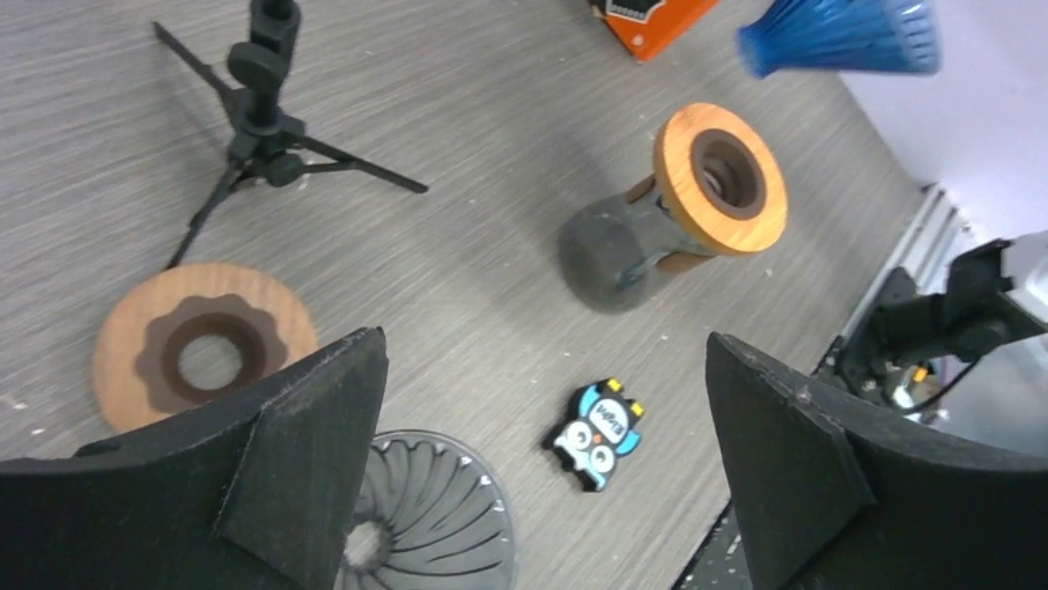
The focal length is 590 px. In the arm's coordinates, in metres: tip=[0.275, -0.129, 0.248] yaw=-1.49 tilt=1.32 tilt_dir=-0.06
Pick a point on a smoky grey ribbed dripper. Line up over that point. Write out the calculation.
Smoky grey ribbed dripper: pixel (419, 514)
Where the gripper would land: (359, 442)
Gap right in the image ≈ 0.029 m
Gap up in the image ≈ -0.039 m
Image right, in the arm's axes = (cos(yaw), sin(yaw)) = (cos(-1.49), sin(-1.49)) = (0.081, -0.997)
Image up, in the arm's axes = (-sin(yaw), cos(yaw)) = (0.997, 0.081)
Move = gap right × image right + gap up × image up = 0.029 × (0.081, -0.997) + (-0.039) × (0.997, 0.081) = (-0.037, -0.032) m
New position = tip + move = (0.275, -0.129) + (-0.037, -0.032) = (0.238, -0.161) m
Distance to move = √((-0.037)² + (-0.032)²) = 0.049 m
Lined up to begin with (within 0.02 m)? 0.049 ≥ 0.02, so no
